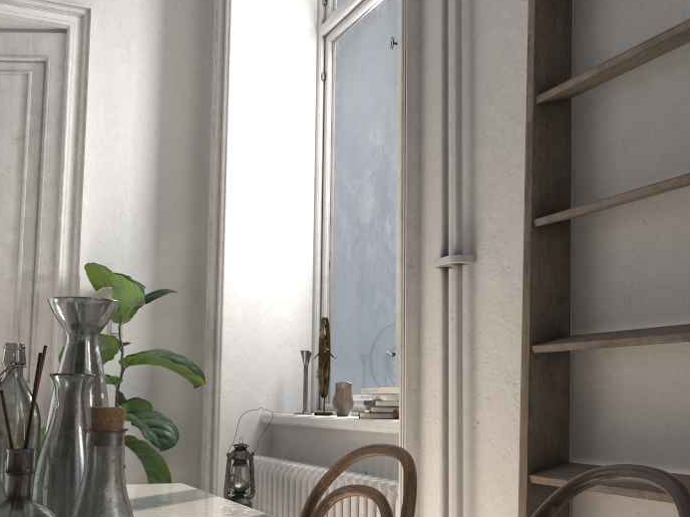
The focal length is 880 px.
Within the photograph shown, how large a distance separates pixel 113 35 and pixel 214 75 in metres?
0.57

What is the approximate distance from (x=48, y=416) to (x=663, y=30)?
4.23 ft

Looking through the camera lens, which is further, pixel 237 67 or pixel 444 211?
pixel 237 67

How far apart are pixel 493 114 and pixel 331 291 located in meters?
2.20

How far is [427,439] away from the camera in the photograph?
232cm

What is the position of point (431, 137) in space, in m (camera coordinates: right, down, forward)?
(0.24, -0.33, 2.44)

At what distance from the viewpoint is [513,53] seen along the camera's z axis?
2.11m

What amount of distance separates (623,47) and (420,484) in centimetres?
122

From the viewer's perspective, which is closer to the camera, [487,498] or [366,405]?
[487,498]

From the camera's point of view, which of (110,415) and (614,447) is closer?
(110,415)

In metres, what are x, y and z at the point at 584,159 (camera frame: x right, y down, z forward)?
(0.49, -0.20, 1.84)

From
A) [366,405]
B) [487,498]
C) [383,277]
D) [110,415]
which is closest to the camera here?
[110,415]

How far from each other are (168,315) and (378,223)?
1.24m

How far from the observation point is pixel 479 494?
6.83 ft

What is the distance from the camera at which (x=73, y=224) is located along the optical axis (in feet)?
14.0

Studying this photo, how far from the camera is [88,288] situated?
4258 millimetres

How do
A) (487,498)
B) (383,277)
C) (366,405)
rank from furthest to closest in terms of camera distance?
1. (383,277)
2. (366,405)
3. (487,498)

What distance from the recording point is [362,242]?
3.99 m

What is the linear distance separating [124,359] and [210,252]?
0.70 m

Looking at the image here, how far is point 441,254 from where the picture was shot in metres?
2.25

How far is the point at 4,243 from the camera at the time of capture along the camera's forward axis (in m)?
4.25

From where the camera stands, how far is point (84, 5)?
14.6ft

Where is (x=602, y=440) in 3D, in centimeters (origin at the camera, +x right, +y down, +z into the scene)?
(50, 36, 171)
